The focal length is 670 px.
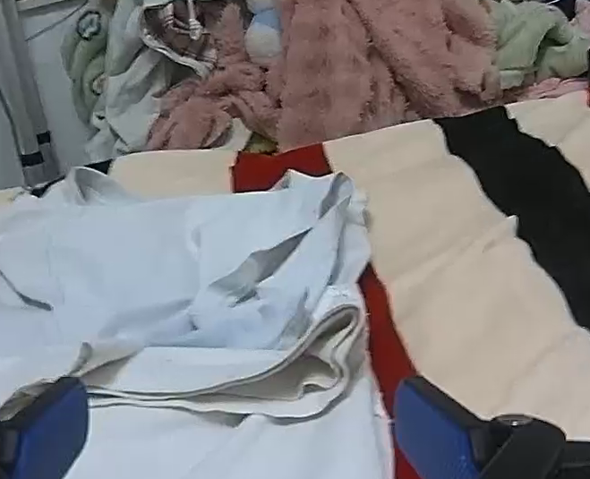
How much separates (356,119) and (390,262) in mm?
616

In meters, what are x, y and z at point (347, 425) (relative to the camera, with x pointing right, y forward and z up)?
(0.026, 0.308, -0.089)

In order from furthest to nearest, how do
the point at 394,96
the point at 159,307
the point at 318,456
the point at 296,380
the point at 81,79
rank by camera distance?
the point at 81,79
the point at 394,96
the point at 159,307
the point at 296,380
the point at 318,456

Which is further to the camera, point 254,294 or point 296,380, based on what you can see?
point 254,294

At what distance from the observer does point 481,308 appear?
1.322ft

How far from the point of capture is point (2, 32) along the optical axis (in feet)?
4.123

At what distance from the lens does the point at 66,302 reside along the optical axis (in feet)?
1.346

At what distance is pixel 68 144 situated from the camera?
5.213ft

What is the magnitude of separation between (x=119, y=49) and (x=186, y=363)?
3.287ft

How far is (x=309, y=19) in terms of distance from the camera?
1052 mm

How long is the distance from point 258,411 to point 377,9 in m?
0.918

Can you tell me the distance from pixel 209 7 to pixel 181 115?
8.05 inches

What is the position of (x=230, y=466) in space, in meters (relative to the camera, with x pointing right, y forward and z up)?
(-0.028, 0.284, -0.101)

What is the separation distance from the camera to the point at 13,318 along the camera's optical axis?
0.408 m

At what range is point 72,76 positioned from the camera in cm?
140.6

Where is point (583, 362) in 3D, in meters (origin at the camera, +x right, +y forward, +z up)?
(0.168, 0.355, -0.071)

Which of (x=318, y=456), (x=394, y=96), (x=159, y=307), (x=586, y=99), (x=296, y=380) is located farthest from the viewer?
(x=394, y=96)

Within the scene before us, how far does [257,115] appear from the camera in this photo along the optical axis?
3.844 feet

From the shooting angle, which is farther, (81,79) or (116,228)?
(81,79)

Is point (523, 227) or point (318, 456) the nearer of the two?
point (318, 456)

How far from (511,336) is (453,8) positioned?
920mm

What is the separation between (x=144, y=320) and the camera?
0.399m

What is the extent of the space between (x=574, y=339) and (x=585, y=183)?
20.2 cm
